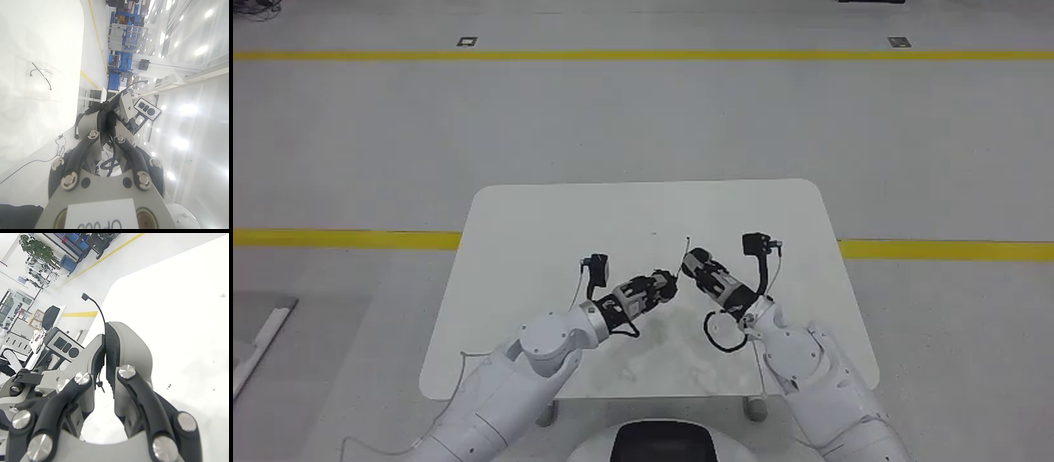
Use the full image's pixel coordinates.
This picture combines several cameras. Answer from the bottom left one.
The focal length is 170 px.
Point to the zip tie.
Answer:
(102, 315)

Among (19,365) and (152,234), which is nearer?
(152,234)

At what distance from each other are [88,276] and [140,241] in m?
1.532

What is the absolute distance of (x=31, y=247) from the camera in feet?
14.168

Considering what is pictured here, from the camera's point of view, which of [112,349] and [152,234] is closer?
[112,349]

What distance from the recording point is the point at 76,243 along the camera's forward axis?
13.456 feet

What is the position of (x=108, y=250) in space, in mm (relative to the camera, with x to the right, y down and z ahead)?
(-135, -2105, 3349)

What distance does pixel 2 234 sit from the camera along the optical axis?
5.084m

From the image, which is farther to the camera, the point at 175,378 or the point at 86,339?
the point at 86,339

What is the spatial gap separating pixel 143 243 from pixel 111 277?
27.04 inches

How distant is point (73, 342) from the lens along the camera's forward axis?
273 millimetres

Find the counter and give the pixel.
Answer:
(222, 372)

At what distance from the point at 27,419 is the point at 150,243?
2.587 m

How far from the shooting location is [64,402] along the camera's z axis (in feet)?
0.254

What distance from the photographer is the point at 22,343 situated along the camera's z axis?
3.013 metres

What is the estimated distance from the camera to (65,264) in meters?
4.562

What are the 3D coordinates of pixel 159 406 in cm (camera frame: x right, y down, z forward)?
(2.0, 2.5, 7.6)

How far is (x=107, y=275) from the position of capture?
278.7 cm

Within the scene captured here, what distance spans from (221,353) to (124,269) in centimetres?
241.0
